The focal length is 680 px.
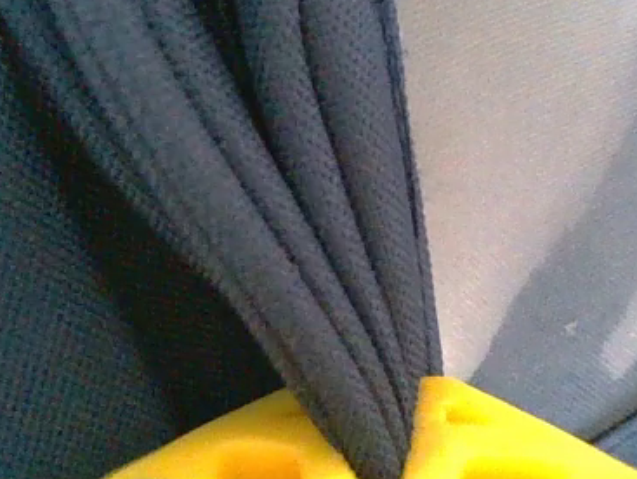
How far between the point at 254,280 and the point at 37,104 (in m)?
0.034

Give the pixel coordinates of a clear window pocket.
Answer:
(592, 141)

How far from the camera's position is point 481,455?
0.071 meters

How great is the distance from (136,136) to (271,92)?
19 millimetres

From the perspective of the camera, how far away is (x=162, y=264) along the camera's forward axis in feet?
0.296

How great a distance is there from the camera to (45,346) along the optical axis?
0.284 feet

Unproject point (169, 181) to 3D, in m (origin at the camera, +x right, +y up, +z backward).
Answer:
(-0.015, 0.006, -0.070)

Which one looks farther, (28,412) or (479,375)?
(479,375)

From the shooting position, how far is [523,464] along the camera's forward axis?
7.0 centimetres

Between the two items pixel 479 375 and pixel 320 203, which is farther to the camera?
pixel 479 375

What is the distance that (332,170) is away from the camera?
8.3 cm

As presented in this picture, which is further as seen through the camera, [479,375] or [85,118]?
[479,375]

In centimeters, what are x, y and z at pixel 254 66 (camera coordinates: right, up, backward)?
(-0.8, 2.1, -8.1)

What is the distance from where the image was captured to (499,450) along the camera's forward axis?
0.072 metres

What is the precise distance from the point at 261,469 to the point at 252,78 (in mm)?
45

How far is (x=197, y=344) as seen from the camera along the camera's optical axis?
9.4cm

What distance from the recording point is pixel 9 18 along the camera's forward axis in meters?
0.077
